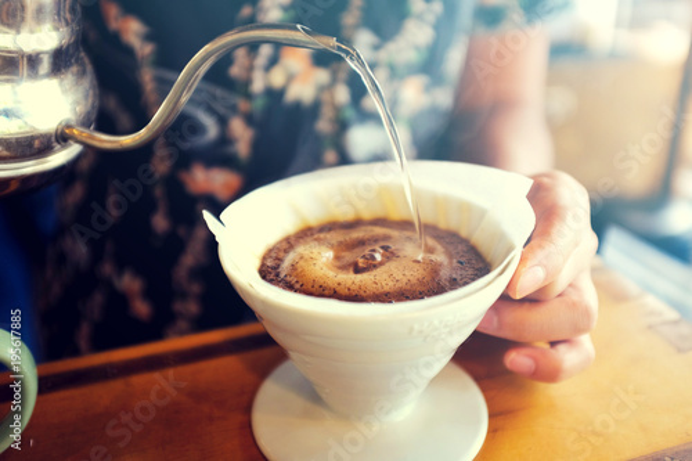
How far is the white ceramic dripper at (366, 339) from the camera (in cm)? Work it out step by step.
Edges: (205, 220), (535, 220)
Actual span ≈ 11.9 cm
Apparent span = 535 − 205 = 330 px
Focal length ≈ 680 px
Depth = focal length × actual span / apparent span = 680 × 11.9 / 330 = 24.5 cm
